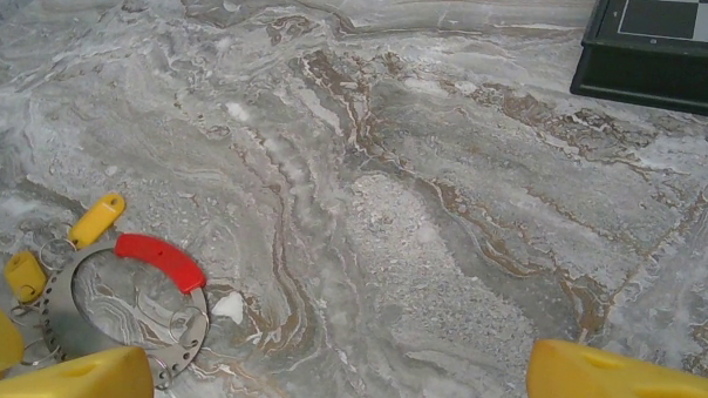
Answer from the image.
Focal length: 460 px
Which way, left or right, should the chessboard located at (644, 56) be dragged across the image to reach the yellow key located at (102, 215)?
Left.
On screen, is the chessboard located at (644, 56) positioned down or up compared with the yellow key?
Up.
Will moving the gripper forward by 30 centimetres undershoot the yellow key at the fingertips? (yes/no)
No.
